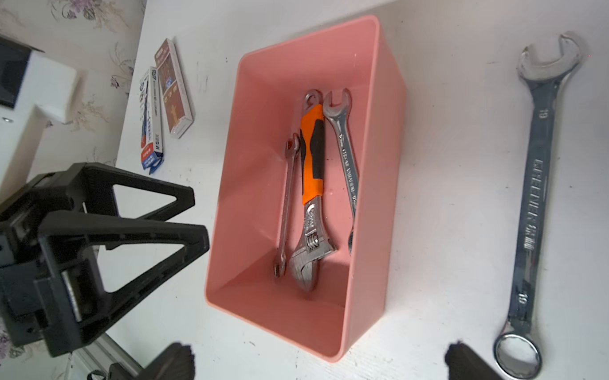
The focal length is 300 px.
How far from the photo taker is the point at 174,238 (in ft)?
0.63

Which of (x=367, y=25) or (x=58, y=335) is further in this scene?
(x=367, y=25)

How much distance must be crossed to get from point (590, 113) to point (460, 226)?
0.366 feet

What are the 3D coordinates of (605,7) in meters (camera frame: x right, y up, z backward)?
(0.212, 0.120, -0.207)

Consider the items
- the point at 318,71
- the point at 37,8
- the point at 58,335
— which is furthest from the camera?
the point at 37,8

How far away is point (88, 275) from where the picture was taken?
163 mm

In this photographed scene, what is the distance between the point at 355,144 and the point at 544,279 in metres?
0.19

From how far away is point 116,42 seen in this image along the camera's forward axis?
0.71 metres

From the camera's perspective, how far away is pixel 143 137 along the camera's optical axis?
569 mm

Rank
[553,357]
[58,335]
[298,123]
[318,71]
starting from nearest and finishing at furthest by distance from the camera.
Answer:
[58,335] → [553,357] → [318,71] → [298,123]

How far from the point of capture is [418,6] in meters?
0.29

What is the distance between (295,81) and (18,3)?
0.64 meters

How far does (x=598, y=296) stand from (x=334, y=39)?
254 mm

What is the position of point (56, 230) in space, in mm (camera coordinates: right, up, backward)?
(-123, -19, -150)

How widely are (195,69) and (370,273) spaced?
1.473 feet

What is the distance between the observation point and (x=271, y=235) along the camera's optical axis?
0.35m

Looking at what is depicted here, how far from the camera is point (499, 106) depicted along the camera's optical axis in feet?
0.78

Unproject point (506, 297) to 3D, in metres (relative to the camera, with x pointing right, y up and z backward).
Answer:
(0.148, -0.073, -0.216)

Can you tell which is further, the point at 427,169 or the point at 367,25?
the point at 427,169

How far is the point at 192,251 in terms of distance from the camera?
0.20 m

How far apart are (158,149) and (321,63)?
1.230ft

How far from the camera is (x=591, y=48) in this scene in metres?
0.21
